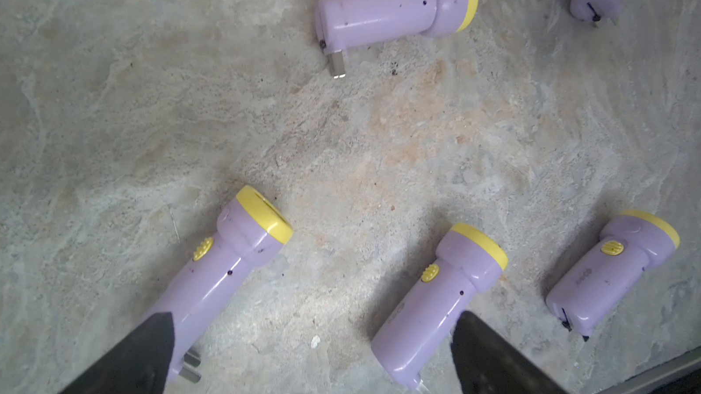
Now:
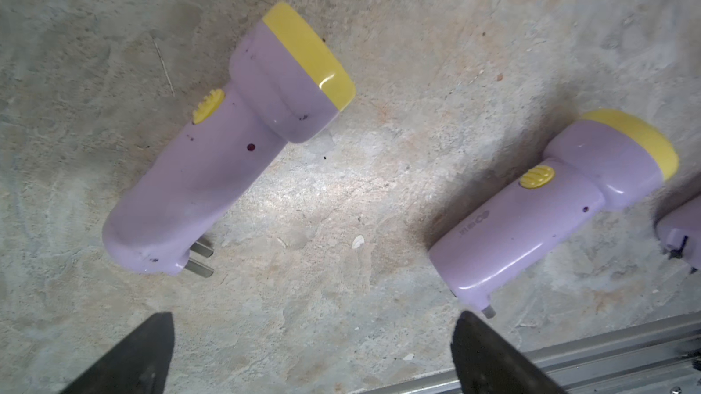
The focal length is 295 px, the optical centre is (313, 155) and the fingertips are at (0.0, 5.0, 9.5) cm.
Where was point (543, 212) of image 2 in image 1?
[436, 298]
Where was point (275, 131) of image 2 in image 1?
[245, 260]
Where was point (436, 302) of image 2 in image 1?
out of view
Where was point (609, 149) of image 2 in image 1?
[464, 249]
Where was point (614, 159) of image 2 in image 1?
[468, 256]
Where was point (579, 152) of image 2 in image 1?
[449, 253]
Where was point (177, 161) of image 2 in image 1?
[181, 288]
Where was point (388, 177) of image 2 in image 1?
[331, 285]
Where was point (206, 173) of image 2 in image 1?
[200, 294]
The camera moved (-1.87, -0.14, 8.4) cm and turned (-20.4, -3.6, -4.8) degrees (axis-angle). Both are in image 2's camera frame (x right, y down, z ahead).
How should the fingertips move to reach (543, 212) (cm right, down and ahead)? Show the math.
Match in image 1: (436, 298)
Lens distortion: small
Corrected for the turn = (436, 298) rotated by (20.4, 3.6, 4.8) degrees = (437, 195)
Shift in x = 437 − 543 = -106 px
Pixels from centre = 437 − 313 = 124 px
Depth = (focal length × move right − pixels from centre × move ahead) / shift = (295 × (-1.87) − 124 × 8.4) / (-106) = (-551.65 − 1041.6) / (-106) = -1593.25 / (-106) = 15.0 cm
Right of the camera ≈ 11.8 cm
Down from the camera ≈ 2.7 cm
Offset = (right, down, depth) − fingertips = (11.8, 2.7, 15.0) − (0.0, 5.0, 9.5) = (11.8, -2.3, 5.5) cm
Between the fingers? no
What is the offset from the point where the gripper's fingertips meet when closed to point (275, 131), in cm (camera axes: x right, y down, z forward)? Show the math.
Match in image 1: (245, 260)
Lens distortion: small, but non-square pixels can throw off triangulation
Estimated depth ≈ 11.5 cm
Right of the camera = (x − centre x) × depth / focal length = (275 − 313) × 11.5 / 295 = -1.5 cm
Down from the camera = (y − centre y) × depth / focal length = (131 − 155) × 11.5 / 295 = -0.9 cm
Offset = (right, down, depth) − fingertips = (-1.5, -0.9, 11.5) − (0.0, 5.0, 9.5) = (-1.5, -5.9, 2.0) cm
Between the fingers? no
